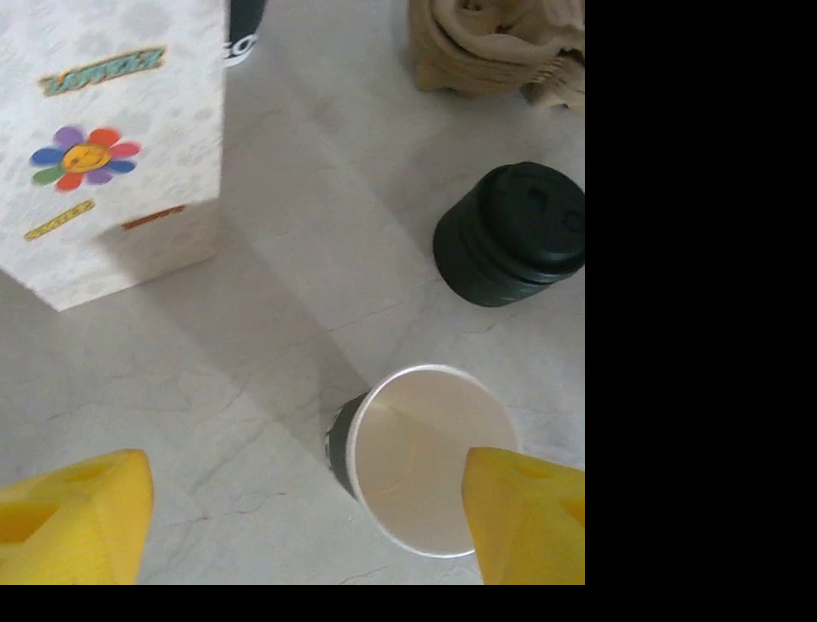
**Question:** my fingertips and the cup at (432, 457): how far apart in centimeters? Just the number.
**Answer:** 23.7

